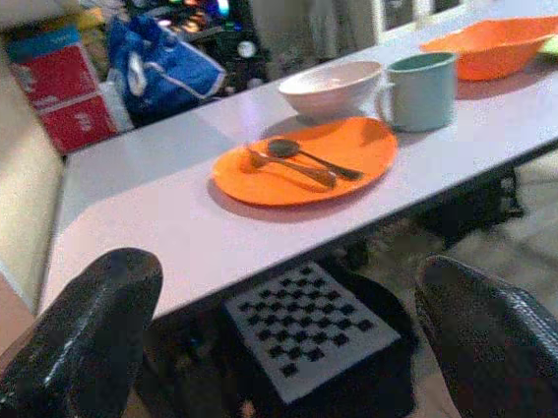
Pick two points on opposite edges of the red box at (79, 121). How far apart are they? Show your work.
True size ≈ 13.1 cm
Edges: (48, 133), (107, 112)
Size in the image = √((107 − 48)² + (133 − 112)²) = 63 px
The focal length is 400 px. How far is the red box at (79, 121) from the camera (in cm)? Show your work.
Depth = focal length × true size ÷ size in the image = 400 × 13.1 ÷ 63 = 83.2 cm
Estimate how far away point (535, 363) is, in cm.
6.2
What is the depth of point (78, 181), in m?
0.673
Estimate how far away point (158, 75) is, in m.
0.928
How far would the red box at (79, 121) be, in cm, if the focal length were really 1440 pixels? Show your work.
Depth = focal length × true size ÷ size in the image = 1440 × 13.1 ÷ 63 = 299.4 cm
